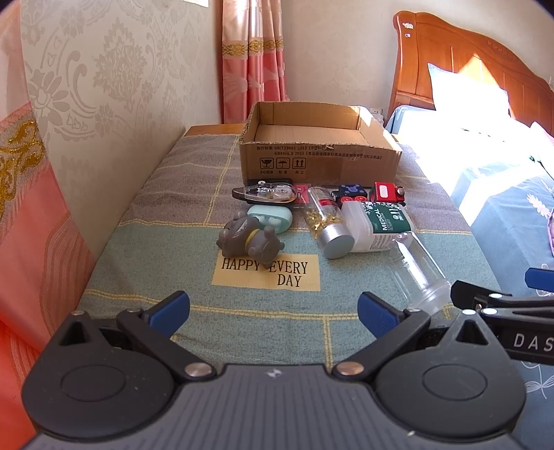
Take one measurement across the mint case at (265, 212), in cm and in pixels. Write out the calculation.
True size ≈ 5.8 cm
Edges: (252, 205), (290, 225)
Apparent size = sqrt((290 - 252)^2 + (225 - 205)^2) = 43 px
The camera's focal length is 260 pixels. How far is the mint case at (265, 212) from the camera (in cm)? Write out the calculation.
Depth = focal length * true size / apparent size = 260 * 5.8 / 43 = 35.1 cm
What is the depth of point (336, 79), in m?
1.356
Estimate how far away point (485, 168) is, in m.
0.752
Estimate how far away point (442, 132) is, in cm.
96.0
